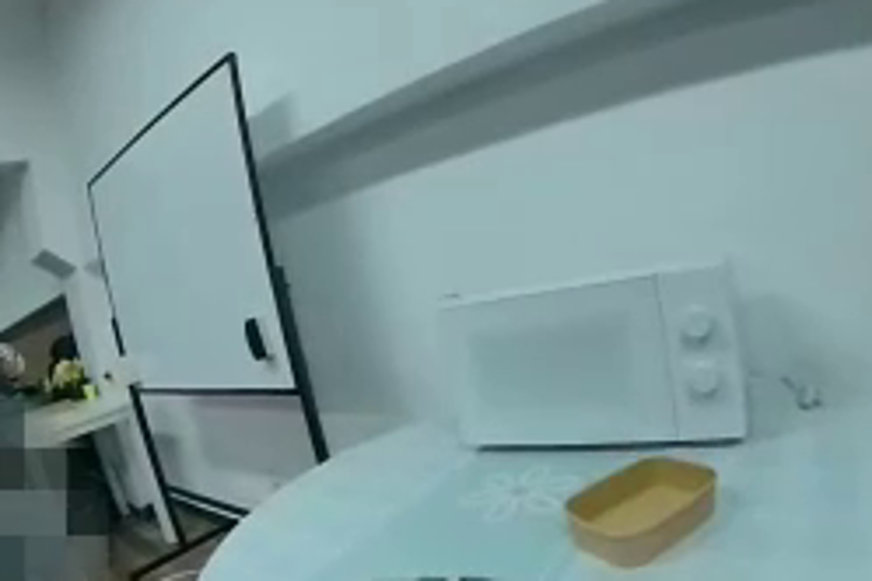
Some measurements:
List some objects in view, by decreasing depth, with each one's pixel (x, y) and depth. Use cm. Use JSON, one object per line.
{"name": "whiteboard", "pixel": [183, 250], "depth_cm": 146.9}
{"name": "white microwave oven", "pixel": [649, 355], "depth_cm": 70.3}
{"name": "yellow rectangular container", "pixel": [639, 512], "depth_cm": 57.7}

